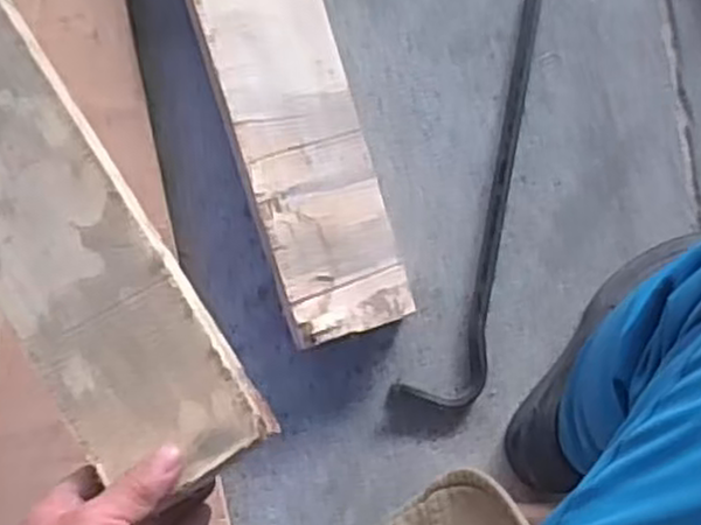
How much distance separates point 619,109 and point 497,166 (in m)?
0.125

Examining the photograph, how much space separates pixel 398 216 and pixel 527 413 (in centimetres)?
20.1

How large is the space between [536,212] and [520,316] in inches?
3.63

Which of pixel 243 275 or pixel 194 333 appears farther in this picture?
pixel 243 275

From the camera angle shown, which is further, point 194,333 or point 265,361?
point 265,361

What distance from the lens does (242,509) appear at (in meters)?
0.738

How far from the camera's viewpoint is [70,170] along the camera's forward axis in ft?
1.811

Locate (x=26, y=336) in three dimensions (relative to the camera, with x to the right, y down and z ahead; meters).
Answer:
(-0.187, 0.044, 0.530)

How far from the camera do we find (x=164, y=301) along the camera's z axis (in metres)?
0.526

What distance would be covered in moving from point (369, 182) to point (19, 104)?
267 millimetres

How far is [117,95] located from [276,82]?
13.1cm

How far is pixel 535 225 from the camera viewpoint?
769 mm

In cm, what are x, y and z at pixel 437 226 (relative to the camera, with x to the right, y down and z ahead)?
(7.6, -3.0, 76.5)

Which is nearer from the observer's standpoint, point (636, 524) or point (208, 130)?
point (636, 524)

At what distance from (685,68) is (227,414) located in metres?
0.531

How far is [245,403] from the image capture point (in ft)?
1.672

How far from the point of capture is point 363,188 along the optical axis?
720 mm

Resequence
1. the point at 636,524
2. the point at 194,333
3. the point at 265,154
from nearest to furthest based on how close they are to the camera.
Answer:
the point at 636,524 < the point at 194,333 < the point at 265,154

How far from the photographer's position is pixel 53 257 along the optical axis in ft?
1.770

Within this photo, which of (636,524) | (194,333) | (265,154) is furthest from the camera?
(265,154)

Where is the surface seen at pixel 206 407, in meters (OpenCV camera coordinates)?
(-0.082, 0.084, 0.512)

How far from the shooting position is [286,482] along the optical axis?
2.434 ft

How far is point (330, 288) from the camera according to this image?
70.6 centimetres
